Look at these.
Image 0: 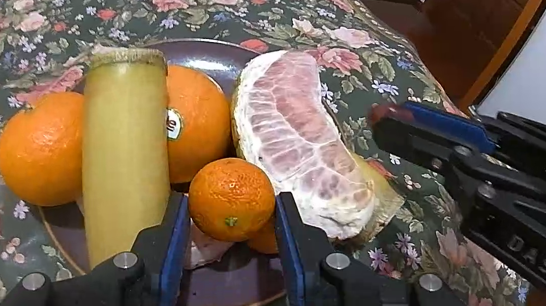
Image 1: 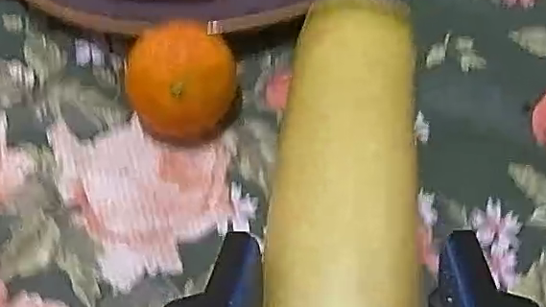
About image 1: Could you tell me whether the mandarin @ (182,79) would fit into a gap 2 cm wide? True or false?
False.
